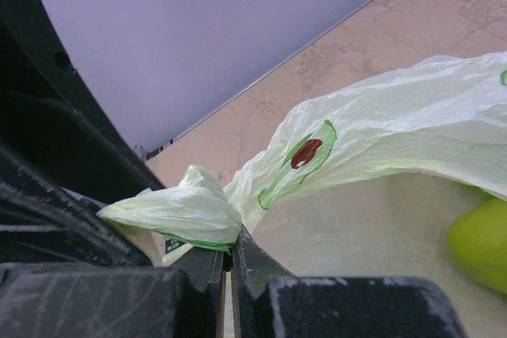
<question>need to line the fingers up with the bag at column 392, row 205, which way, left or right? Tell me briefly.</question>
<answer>Right, no doubt.</answer>
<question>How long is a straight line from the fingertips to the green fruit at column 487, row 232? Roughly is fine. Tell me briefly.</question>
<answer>approx 20 cm</answer>
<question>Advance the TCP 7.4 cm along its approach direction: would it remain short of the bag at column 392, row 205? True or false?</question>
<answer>true</answer>
